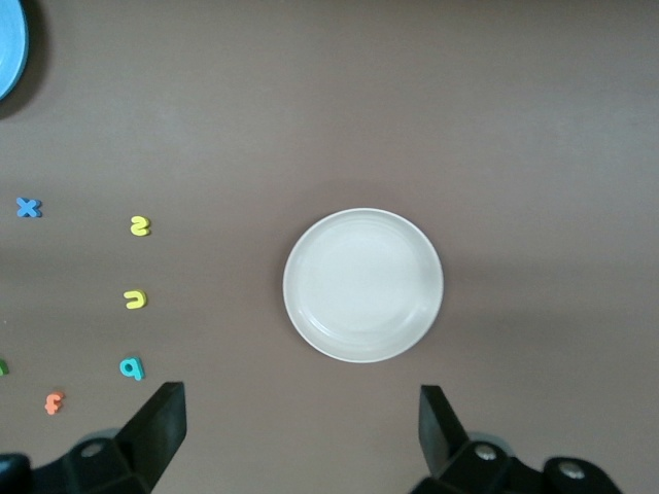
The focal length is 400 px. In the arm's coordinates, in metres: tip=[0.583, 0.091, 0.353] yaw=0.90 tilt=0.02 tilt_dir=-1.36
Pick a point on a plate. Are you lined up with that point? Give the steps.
Plate: at (365, 278)
Where the gripper would land: (324, 259)
Offset right in the image ≈ 0.052 m
Offset up in the image ≈ -0.025 m
Image right, in the arm's axes = (cos(yaw), sin(yaw)) = (cos(0.90), sin(0.90)) = (0.622, 0.783)
Image up, in the arm's axes = (-sin(yaw), cos(yaw)) = (-0.783, 0.622)
Move = offset right * image right + offset up * image up = 0.052 * (0.622, 0.783) + (-0.025) * (-0.783, 0.622) = (0.052, 0.025) m
New position = tip + move = (0.583, 0.091) + (0.052, 0.025) = (0.635, 0.116) m
Length of the move = sqrt(0.052^2 + 0.025^2) = 0.058 m
Lined up (within 0.02 m)? 0.058 >= 0.02, so no
